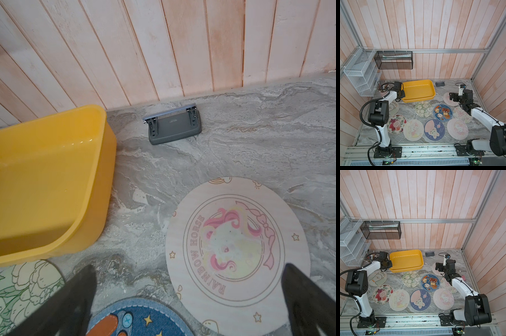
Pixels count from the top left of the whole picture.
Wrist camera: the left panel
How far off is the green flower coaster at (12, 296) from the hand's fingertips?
about 13.8 inches
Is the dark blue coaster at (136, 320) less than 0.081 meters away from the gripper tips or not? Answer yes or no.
no
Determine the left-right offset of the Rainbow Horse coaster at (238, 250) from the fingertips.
2.3 inches to the right
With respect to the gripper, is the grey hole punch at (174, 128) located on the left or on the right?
left
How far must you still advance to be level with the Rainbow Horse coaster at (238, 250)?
about 4.5 inches
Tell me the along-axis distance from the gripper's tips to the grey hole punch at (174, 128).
about 11.7 inches
